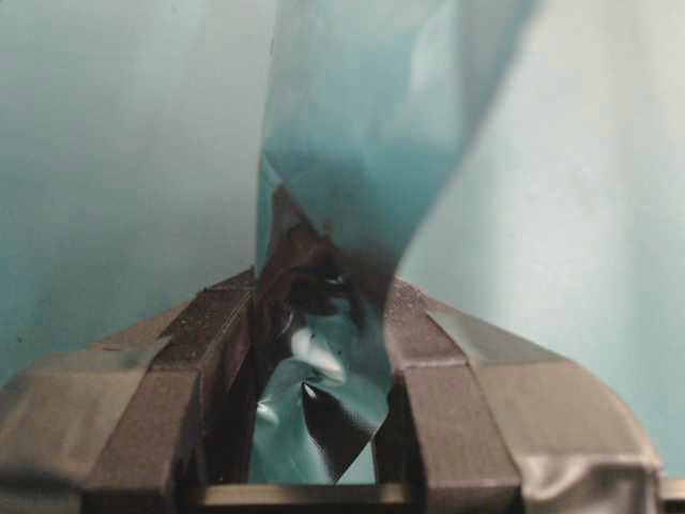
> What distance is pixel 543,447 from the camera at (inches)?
2.7 in.
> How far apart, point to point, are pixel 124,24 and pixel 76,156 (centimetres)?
4.3 cm.
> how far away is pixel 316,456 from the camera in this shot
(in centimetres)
13.8 cm.
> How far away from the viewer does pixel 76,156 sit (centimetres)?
15.3 cm.
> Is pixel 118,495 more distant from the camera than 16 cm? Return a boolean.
False
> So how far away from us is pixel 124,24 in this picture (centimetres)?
17.4 cm.
